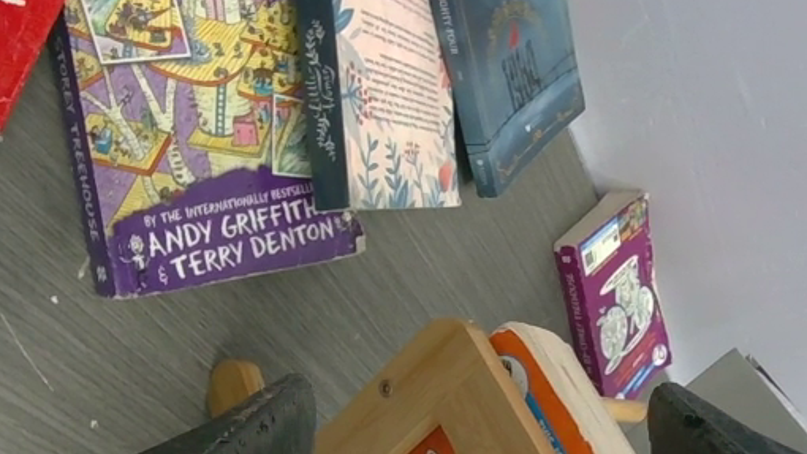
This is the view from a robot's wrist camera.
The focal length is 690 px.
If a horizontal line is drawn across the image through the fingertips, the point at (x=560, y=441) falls below it.
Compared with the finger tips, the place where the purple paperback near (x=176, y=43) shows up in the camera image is higher.
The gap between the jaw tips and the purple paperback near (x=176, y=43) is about 23.0 centimetres.
